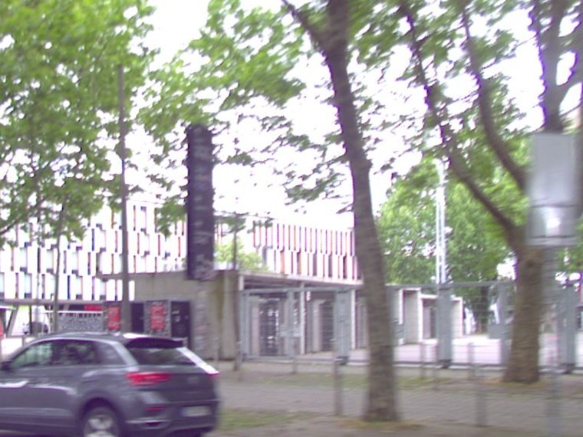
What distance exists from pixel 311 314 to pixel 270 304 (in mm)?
2219

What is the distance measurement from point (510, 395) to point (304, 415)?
16.3 ft

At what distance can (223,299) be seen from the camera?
28.0 m

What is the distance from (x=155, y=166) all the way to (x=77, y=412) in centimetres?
1370

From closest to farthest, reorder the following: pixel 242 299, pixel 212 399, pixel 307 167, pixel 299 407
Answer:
pixel 212 399, pixel 299 407, pixel 307 167, pixel 242 299

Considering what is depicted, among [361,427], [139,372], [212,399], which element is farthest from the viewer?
[361,427]

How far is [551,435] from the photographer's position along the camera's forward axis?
10.7 meters

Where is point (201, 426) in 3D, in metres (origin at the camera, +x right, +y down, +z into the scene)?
(-1.07, 2.45, 9.12)

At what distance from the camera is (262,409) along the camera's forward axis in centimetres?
1328

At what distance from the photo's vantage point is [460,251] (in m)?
72.8

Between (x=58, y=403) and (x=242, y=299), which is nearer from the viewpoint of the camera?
(x=58, y=403)

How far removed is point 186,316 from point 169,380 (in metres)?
19.7

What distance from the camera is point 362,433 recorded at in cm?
1046

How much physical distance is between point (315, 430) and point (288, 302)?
20516mm

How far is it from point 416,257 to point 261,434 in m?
62.8

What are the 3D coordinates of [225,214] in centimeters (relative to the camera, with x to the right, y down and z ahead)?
(-210, -15, 2416)

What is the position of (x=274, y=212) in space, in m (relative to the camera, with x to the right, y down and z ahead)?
(-0.55, -0.17, 23.28)

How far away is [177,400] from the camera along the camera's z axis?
8.78 meters

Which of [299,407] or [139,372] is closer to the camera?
[139,372]

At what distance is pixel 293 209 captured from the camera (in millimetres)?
23484

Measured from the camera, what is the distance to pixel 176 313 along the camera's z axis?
27.7 meters

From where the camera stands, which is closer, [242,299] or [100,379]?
[100,379]

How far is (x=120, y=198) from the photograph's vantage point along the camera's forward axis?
26.7 m
